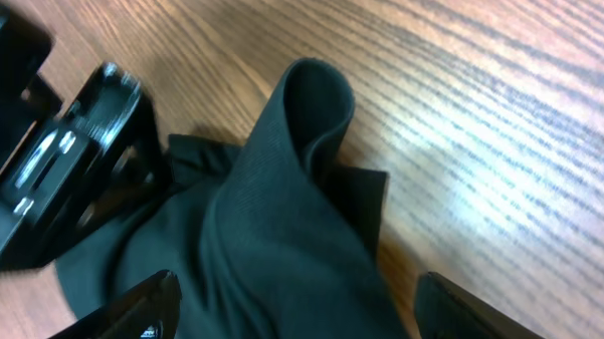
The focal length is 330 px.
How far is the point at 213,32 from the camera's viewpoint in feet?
0.761

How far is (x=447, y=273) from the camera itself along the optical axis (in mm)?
173

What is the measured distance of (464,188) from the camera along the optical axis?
174 mm

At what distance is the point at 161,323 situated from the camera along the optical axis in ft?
0.274

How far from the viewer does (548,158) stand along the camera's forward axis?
0.534 ft

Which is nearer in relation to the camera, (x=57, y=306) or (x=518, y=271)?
(x=518, y=271)

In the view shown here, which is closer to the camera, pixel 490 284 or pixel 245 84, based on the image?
pixel 490 284

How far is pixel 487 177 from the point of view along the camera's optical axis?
0.171 meters

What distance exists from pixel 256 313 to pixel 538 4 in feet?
0.728

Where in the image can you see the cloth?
[278,240]

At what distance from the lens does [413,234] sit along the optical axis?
0.180m

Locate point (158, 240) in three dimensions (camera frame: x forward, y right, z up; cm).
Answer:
(19.2, -8.5, -4.2)

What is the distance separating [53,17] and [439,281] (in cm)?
37.1

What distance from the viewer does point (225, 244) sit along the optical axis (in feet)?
0.587

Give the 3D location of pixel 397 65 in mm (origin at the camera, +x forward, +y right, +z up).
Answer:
(189, 55, 60)

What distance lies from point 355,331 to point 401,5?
7.29 inches

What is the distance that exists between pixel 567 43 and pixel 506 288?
0.127m

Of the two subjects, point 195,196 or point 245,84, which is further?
point 245,84
